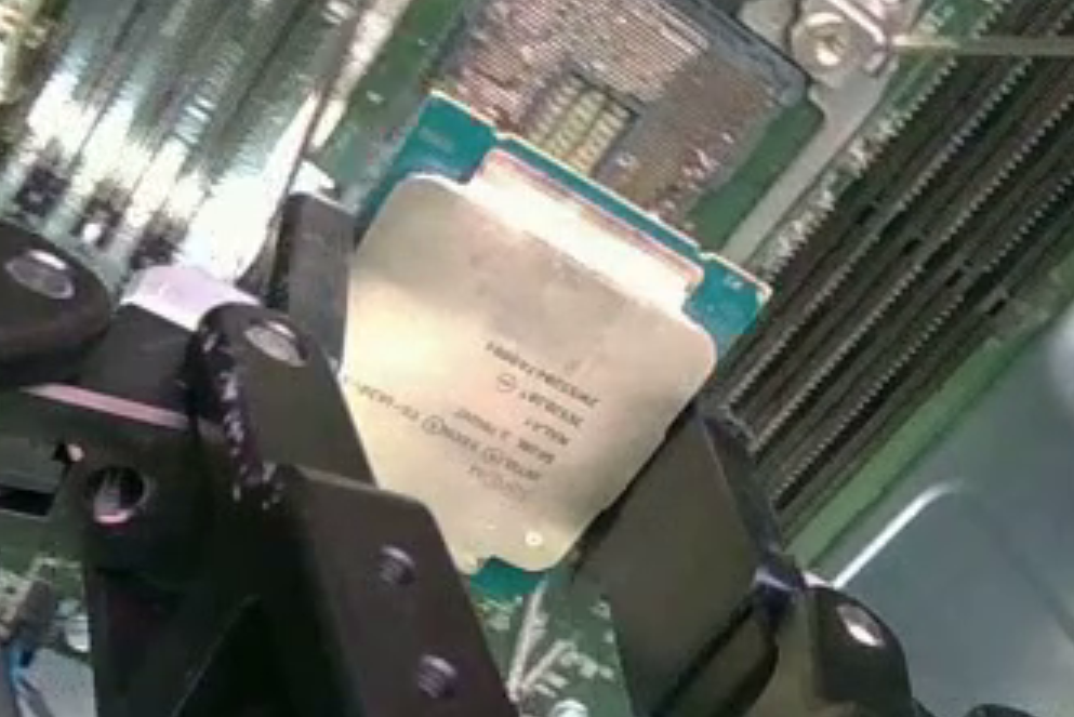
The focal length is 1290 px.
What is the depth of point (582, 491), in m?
0.15
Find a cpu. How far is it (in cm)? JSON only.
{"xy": [549, 358], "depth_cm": 14.4}
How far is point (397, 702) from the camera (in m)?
0.07
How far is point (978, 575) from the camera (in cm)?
21.5
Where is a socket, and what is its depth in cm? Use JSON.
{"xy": [631, 47], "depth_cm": 20.0}
